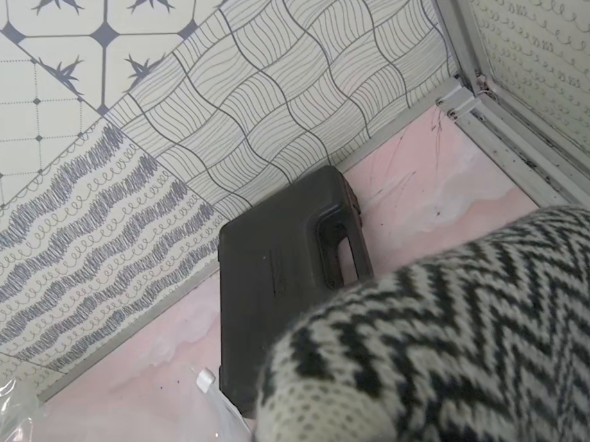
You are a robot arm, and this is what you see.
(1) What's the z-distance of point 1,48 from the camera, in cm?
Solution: 41.4cm
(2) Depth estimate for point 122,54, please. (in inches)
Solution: 17.8in
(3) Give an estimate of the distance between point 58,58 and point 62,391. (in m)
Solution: 0.528m
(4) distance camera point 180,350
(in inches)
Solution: 24.3in
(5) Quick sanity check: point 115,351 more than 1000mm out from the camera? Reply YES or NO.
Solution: NO
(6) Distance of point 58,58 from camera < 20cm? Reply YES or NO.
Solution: NO
